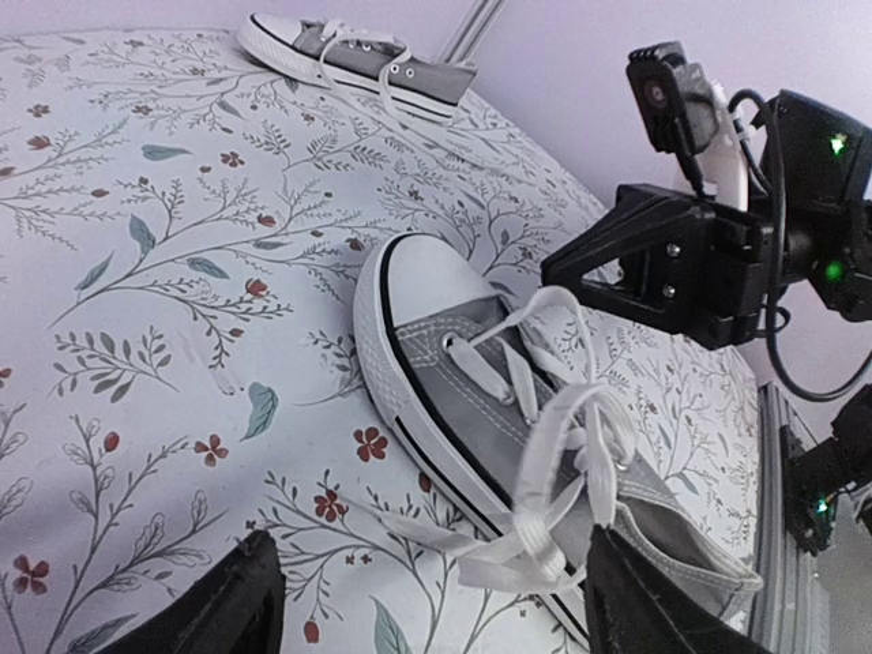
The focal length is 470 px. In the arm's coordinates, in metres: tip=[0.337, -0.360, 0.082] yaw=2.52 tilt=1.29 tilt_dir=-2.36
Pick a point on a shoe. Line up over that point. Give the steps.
Shoe: at (329, 55)
Going straight down, the gripper lands at: (324, 603)
Gap right in the picture ~ -0.091 m
Gap up in the picture ~ 0.412 m
Picture right, in the arm's axes = (cos(yaw), sin(yaw)) = (cos(2.52), sin(2.52)) = (-0.813, 0.582)
Picture up, in the arm's axes = (-sin(yaw), cos(yaw)) = (-0.582, -0.813)
Move = gap right * picture right + gap up * picture up = -0.091 * (-0.813, 0.582) + 0.412 * (-0.582, -0.813) = (-0.166, -0.388) m
New position = tip + move = (0.337, -0.360) + (-0.166, -0.388) = (0.171, -0.748) m
Distance to move = sqrt((-0.166)**2 + (-0.388)**2) = 0.422 m
Already lined up (within 0.02 m)? 0.422 >= 0.02, so no
